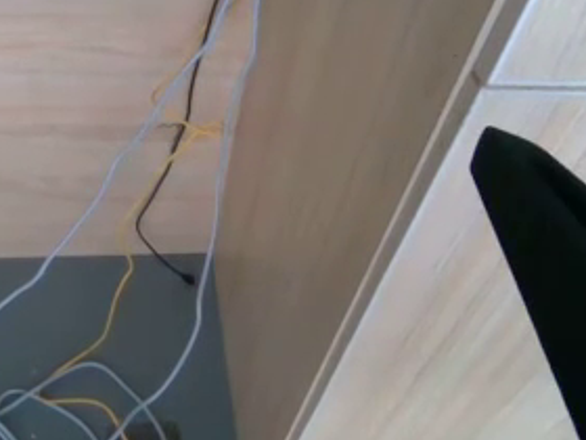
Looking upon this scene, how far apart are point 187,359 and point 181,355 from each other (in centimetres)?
1.4

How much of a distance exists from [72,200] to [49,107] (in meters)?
0.204

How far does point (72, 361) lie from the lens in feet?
3.753

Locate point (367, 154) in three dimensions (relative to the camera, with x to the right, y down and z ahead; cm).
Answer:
(5.8, -5.3, 58.8)

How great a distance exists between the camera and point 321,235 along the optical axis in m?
0.707

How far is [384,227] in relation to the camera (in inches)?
22.18

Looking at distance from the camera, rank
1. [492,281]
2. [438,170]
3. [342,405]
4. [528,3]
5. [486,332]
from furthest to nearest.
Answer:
[342,405] > [486,332] > [492,281] > [438,170] > [528,3]

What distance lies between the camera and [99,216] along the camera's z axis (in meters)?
1.194

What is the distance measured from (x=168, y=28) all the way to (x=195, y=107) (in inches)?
5.68

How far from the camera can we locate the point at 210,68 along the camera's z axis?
98.7 centimetres

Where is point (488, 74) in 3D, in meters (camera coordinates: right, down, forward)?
(0.109, -0.083, 0.423)

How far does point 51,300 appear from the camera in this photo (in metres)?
1.198

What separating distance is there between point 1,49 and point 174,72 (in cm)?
24.6

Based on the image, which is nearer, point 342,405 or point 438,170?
point 438,170

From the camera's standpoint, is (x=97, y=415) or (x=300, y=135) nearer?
(x=300, y=135)

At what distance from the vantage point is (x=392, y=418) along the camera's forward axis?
0.781 m

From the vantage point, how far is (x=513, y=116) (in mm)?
449

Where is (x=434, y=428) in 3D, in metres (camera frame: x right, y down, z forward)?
(0.146, 0.223, 0.812)

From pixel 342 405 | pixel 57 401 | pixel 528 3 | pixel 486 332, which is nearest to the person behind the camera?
pixel 528 3

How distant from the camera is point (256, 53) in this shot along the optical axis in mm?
939

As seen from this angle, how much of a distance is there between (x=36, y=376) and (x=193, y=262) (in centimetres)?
34.4

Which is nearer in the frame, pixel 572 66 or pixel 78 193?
pixel 572 66

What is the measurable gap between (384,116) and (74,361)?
0.793 meters
